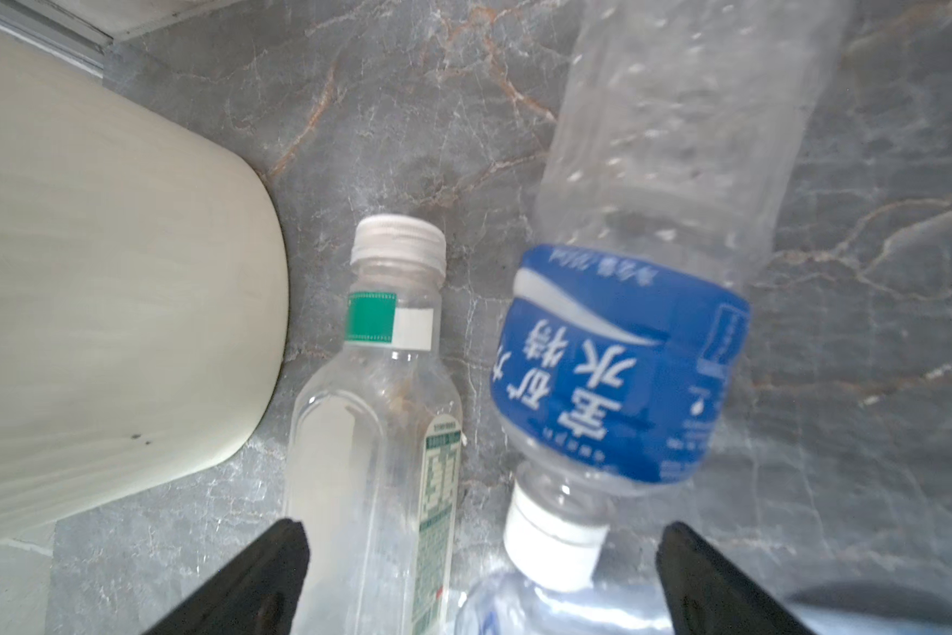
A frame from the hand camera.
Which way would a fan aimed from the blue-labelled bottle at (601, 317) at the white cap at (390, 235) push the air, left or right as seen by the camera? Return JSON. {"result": "left"}
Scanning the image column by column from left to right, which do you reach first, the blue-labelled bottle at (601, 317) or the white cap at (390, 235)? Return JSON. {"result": "the white cap"}
